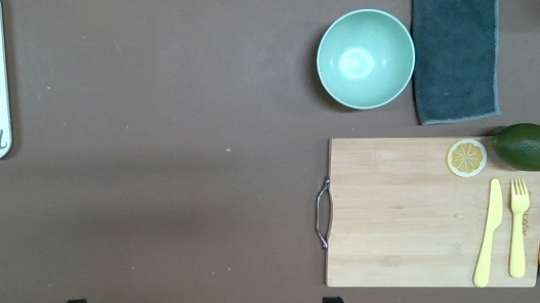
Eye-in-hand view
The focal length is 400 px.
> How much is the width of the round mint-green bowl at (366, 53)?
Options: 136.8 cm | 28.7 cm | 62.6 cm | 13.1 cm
13.1 cm
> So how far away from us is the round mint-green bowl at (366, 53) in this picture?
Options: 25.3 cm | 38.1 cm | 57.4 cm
57.4 cm
